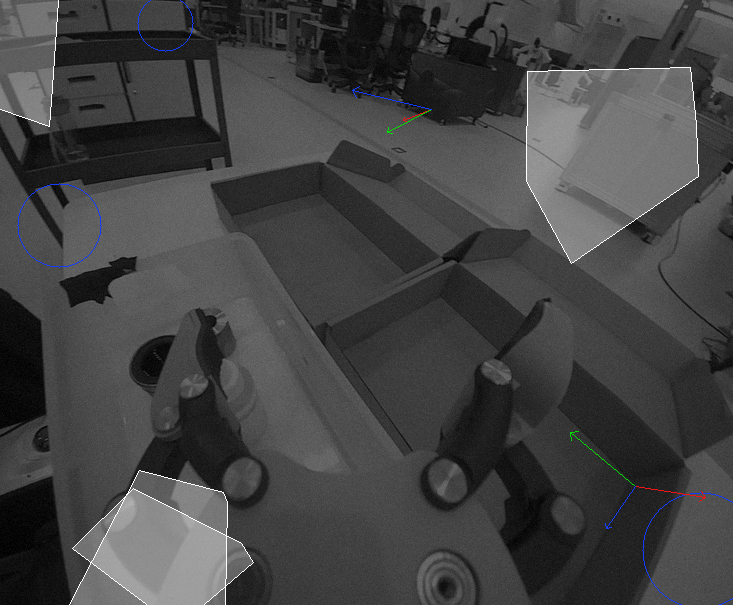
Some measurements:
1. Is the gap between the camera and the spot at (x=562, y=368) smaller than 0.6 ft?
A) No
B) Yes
B
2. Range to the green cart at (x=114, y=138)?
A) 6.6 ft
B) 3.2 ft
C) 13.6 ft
B
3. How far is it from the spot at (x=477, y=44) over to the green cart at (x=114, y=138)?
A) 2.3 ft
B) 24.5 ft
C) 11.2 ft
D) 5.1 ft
C
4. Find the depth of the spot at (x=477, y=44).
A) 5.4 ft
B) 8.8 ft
B
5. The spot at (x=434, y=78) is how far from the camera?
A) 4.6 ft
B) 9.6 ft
B
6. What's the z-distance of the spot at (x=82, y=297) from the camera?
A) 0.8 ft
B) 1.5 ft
A
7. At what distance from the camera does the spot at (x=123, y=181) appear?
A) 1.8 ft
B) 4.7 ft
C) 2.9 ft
B
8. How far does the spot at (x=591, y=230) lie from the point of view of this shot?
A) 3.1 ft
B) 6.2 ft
B
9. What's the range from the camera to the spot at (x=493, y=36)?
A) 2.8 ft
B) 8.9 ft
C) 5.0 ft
B
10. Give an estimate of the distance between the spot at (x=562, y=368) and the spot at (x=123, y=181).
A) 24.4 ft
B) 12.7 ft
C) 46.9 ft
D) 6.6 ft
D
